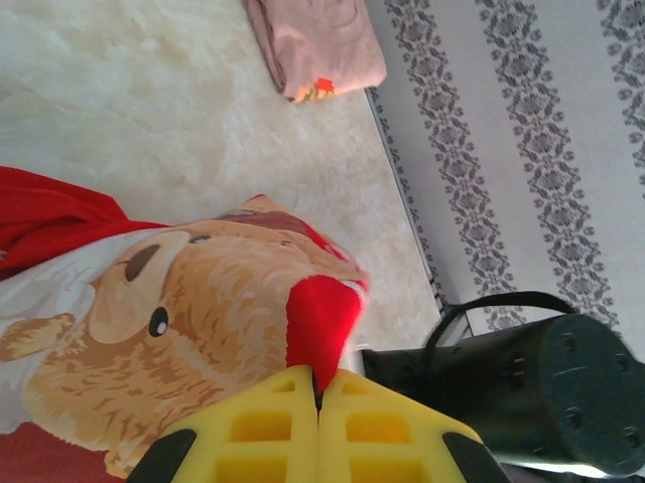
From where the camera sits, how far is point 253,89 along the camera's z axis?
455mm

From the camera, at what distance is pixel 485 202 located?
67.6 centimetres

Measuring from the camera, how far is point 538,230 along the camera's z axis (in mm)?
640

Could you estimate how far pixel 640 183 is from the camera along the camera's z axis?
0.540 m

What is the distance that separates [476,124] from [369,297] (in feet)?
1.120

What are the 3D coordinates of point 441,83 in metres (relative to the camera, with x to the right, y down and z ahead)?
(0.209, -0.269, 0.653)

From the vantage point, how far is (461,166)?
26.79 inches

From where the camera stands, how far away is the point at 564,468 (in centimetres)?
13.5

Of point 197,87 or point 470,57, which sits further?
point 470,57

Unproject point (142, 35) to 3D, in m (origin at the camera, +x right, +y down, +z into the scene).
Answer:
(-0.160, -0.194, 0.362)

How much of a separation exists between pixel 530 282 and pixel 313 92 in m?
0.483

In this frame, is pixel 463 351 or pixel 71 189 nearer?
pixel 463 351

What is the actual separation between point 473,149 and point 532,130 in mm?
92

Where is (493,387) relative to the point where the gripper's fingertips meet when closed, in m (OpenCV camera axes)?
(0.069, 0.022, 0.060)

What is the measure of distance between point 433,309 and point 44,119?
0.597 meters

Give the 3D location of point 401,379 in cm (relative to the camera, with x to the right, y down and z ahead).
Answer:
(4.3, 6.8, 20.0)

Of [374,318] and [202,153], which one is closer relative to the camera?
[202,153]

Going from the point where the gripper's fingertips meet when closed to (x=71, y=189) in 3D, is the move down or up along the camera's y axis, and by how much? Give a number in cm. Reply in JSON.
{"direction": "up", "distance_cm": 7.4}

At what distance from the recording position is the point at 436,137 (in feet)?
2.258

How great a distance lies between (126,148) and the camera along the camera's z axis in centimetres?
33.4

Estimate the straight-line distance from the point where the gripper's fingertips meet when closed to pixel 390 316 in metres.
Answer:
0.502

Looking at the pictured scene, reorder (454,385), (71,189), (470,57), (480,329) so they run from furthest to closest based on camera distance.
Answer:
(480,329) → (470,57) → (71,189) → (454,385)

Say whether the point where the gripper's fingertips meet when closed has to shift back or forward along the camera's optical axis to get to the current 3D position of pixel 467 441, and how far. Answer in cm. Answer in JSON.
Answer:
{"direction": "back", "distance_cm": 3.2}

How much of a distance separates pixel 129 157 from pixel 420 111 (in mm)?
517

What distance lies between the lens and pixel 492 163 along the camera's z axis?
0.648 meters

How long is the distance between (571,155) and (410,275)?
295mm

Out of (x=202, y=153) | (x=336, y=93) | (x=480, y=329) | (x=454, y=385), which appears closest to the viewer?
(x=454, y=385)
